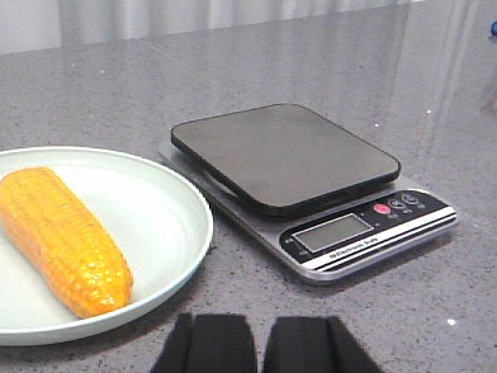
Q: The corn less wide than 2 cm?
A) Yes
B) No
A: B) No
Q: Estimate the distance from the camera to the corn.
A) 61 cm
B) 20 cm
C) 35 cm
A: C) 35 cm
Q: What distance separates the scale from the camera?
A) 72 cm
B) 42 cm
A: B) 42 cm
